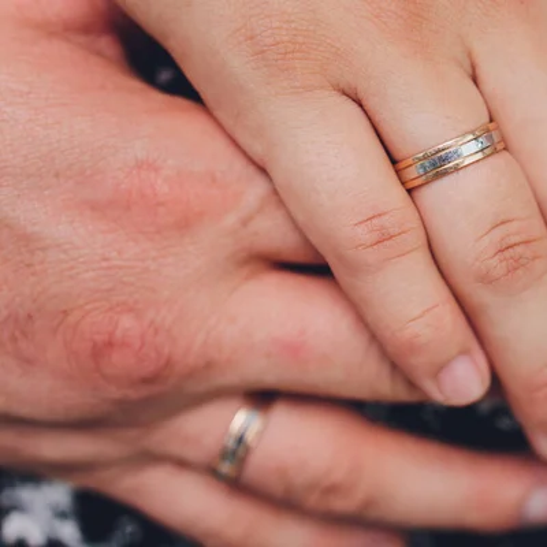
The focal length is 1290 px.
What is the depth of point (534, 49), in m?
0.224
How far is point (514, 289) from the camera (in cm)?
22.5
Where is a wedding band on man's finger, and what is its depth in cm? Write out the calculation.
Location: (241, 439)
Edge pixels: (222, 480), (260, 399)
Apparent size = sqrt((260 - 222)^2 + (480 - 399)^2) = 89 px
True size: about 1.7 cm
Distance = focal length * true size / apparent size = 1290 * 1.7 / 89 = 24.6 cm
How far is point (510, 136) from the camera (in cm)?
22.5
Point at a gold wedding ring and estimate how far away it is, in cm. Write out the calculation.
Location: (450, 156)
Edge pixels: (399, 178), (501, 134)
Apparent size = sqrt((501 - 399)^2 + (178 - 134)^2) = 111 px
True size: about 1.9 cm
Distance = focal length * true size / apparent size = 1290 * 1.9 / 111 = 22.1 cm
